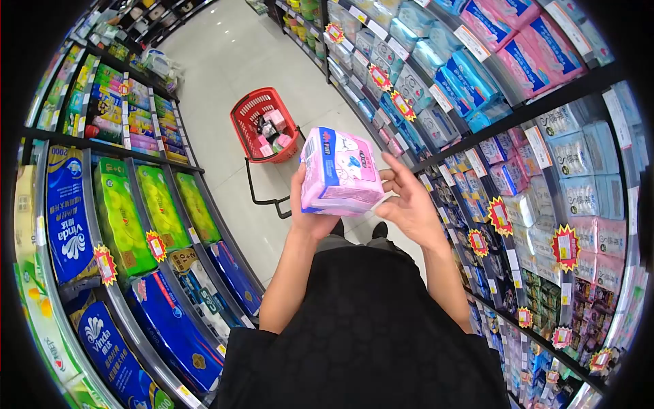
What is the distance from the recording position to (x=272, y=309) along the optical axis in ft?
1.143

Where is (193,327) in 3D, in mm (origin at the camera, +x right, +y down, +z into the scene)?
(-590, 459, 653)

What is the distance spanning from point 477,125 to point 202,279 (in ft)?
4.375

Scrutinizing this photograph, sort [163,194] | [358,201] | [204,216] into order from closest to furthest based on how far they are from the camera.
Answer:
[358,201] < [163,194] < [204,216]

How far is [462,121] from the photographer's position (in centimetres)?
50.7

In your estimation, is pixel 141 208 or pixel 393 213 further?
pixel 141 208

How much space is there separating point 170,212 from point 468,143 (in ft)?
4.587

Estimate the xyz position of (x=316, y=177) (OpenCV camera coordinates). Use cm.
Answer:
(-2.1, -5.0, 25.4)

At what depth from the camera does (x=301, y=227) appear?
1.107 ft

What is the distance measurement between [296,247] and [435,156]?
72.4 cm

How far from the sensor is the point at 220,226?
1.358 metres

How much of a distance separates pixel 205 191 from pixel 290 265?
140.0cm

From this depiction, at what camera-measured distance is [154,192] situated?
2.693 ft

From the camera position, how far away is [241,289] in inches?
45.26

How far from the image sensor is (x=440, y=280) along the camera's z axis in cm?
30.8

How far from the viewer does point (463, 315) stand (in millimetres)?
299

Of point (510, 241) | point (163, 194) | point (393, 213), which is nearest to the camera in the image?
point (393, 213)

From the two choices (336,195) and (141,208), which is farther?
(141,208)

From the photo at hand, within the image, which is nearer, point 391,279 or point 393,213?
point 393,213

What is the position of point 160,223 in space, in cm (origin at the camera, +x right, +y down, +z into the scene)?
(-87.5, 2.8, 80.0)

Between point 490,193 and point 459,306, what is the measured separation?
444 mm

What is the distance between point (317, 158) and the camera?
0.260 metres

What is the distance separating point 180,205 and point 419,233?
4.216 ft
